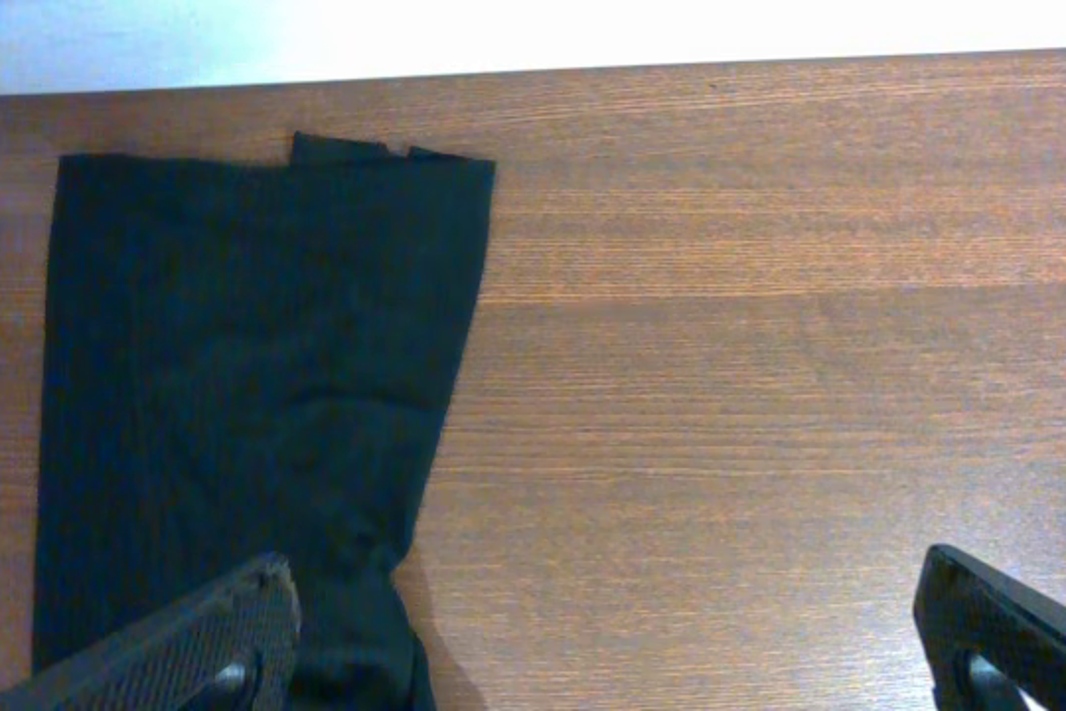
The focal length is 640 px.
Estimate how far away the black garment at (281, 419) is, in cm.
37.8
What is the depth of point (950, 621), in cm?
8.6
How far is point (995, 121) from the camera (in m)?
0.391
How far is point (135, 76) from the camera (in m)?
0.390
